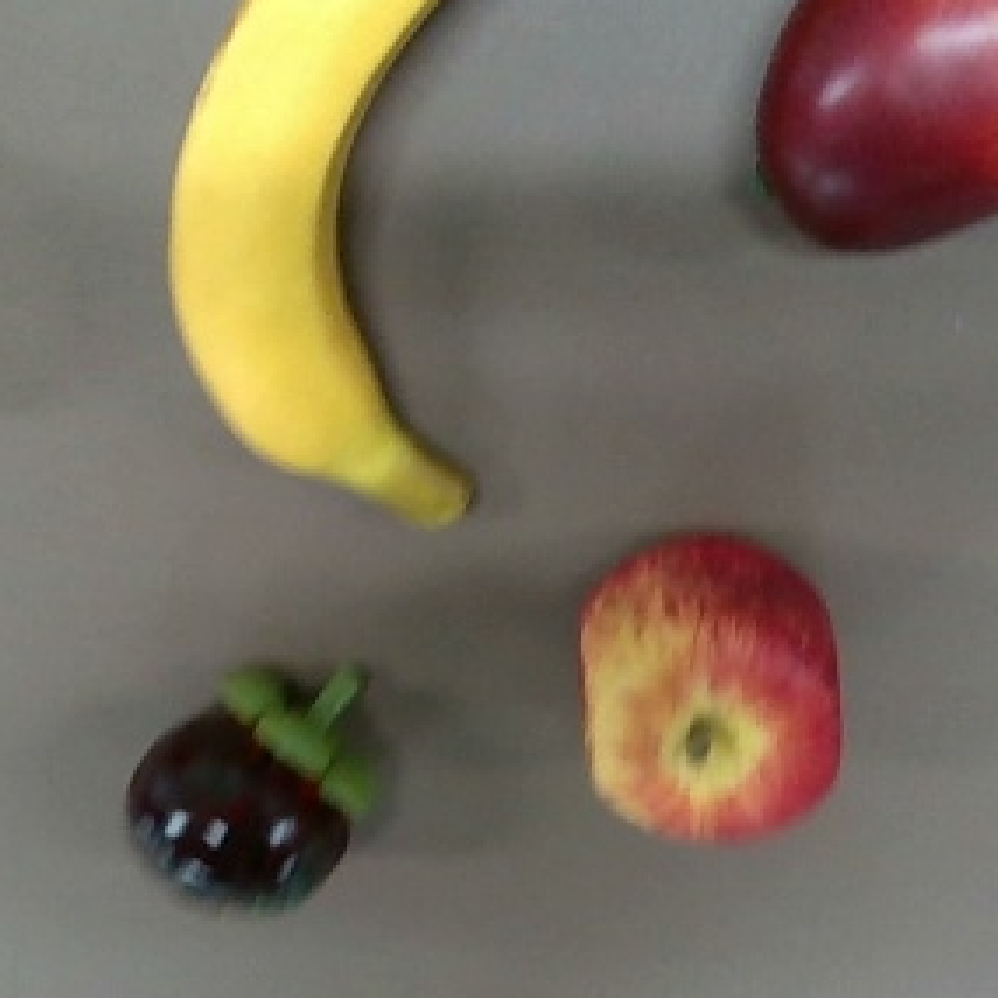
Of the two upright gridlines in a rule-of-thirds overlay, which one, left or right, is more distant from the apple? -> Left.
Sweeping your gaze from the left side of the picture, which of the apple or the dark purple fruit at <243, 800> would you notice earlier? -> The dark purple fruit.
